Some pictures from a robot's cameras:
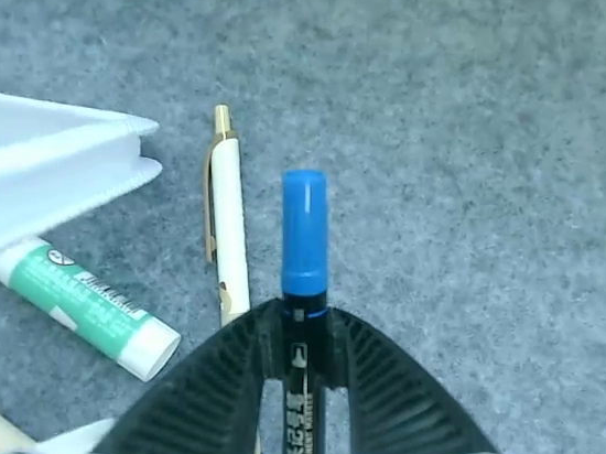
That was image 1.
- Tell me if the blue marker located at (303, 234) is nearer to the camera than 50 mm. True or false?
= False
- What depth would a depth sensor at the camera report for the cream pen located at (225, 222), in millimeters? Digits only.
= 186
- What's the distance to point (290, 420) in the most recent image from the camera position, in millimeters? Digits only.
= 120
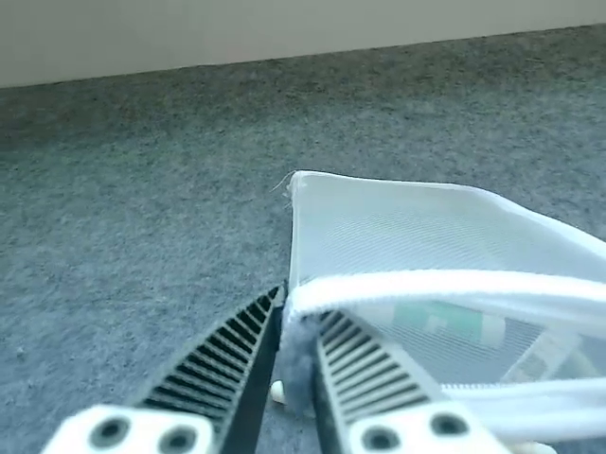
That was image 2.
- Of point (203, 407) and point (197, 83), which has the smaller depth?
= point (203, 407)
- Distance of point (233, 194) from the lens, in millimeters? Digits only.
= 345
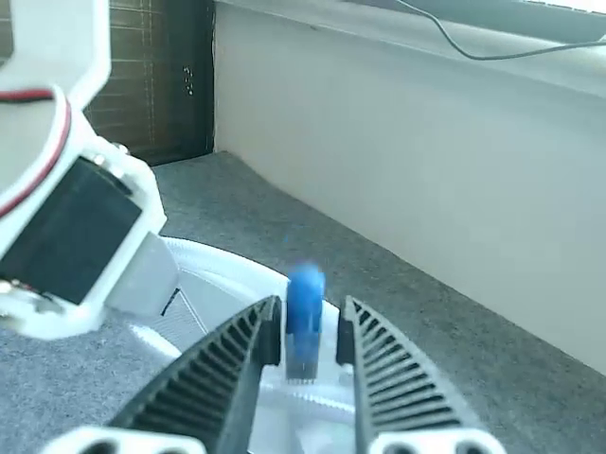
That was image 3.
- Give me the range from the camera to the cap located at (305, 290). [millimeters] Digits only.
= 117
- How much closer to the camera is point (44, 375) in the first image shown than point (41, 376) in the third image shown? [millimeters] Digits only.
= 139
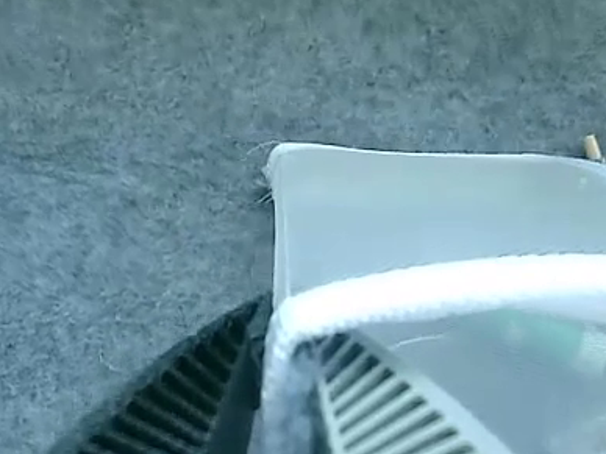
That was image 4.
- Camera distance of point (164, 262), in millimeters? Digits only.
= 311
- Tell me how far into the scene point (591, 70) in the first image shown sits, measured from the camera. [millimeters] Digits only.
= 189
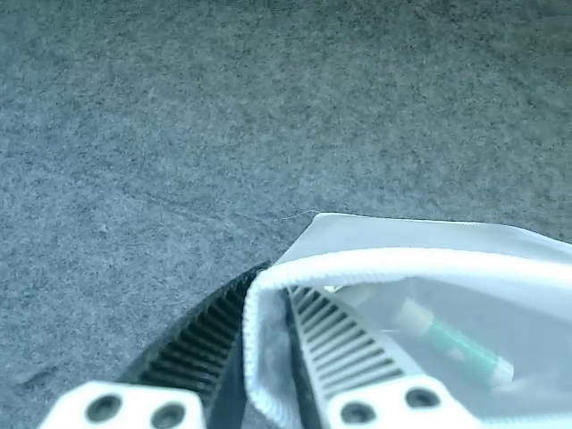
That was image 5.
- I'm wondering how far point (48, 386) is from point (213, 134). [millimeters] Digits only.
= 197
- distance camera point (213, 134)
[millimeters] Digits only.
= 290
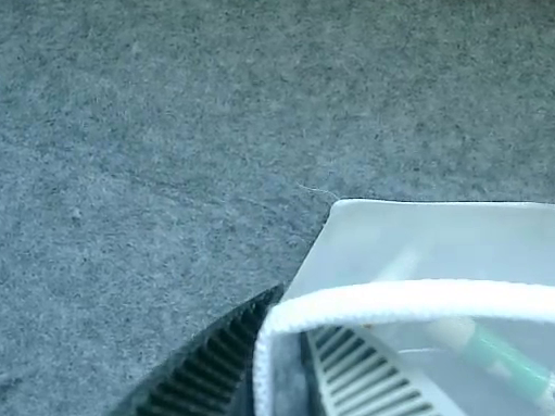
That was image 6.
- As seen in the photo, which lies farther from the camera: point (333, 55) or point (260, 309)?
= point (333, 55)
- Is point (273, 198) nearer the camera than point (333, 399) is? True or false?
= False
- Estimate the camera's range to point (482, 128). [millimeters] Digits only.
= 285
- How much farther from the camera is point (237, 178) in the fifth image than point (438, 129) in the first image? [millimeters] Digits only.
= 93
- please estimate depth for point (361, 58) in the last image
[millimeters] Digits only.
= 294
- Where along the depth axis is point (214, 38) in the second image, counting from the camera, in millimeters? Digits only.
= 460
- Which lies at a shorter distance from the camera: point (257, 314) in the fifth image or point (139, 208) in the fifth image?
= point (257, 314) in the fifth image
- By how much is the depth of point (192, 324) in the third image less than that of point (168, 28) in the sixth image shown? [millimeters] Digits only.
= 124
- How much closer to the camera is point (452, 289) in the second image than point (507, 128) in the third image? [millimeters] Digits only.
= 284
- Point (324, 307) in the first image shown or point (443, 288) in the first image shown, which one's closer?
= point (324, 307) in the first image shown
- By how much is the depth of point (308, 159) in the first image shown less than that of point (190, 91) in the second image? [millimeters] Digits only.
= 256
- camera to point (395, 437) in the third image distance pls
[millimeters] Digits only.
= 75
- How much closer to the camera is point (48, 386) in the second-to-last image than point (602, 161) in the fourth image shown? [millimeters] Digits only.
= 63
